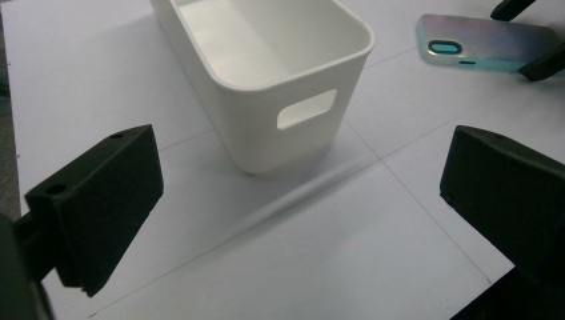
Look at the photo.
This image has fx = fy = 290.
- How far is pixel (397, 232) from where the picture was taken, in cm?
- Around 20 centimeters.
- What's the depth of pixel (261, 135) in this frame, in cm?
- I'd say 17 centimeters.
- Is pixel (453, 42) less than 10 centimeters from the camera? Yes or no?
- no
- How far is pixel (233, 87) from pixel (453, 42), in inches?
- approx 11 inches
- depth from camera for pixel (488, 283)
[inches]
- About 7 inches from the camera.
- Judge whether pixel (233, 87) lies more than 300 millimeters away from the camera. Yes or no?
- no
